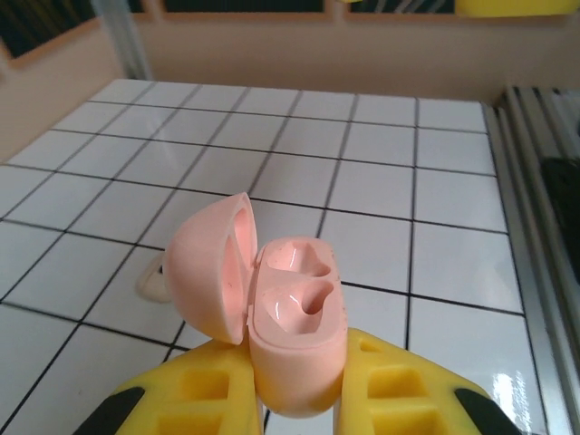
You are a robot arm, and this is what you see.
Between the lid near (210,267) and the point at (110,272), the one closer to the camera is the lid near (210,267).
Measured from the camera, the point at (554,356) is 292 millimeters away.
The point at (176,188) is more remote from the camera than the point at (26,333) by 138 millimeters.
